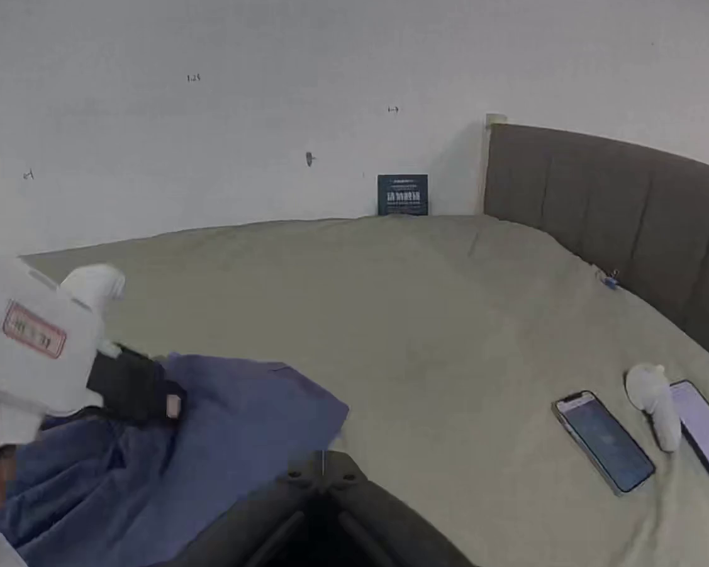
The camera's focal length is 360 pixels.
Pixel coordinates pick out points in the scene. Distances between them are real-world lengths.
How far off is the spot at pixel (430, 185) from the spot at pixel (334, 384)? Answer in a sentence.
From the spot at pixel (334, 384) to the spot at pixel (430, 185) it is 94.2 cm.

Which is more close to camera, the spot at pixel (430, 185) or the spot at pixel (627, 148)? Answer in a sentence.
Of the spot at pixel (430, 185) and the spot at pixel (627, 148), the shallower in depth is the spot at pixel (627, 148).

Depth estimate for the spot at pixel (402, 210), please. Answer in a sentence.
Relative to the camera, the spot at pixel (402, 210) sits at a depth of 119.7 cm.

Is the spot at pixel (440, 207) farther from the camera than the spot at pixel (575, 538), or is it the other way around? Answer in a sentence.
Looking at the spot at pixel (440, 207) and the spot at pixel (575, 538), the one further back is the spot at pixel (440, 207).

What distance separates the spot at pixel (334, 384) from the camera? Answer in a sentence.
The estimated depth of the spot at pixel (334, 384) from the camera is 41.0 cm.

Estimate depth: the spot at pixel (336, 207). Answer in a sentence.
The spot at pixel (336, 207) sits 114.4 cm from the camera.

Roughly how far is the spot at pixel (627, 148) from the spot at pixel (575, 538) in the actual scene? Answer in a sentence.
As the crow flies, the spot at pixel (627, 148) to the spot at pixel (575, 538) is 70.4 cm.

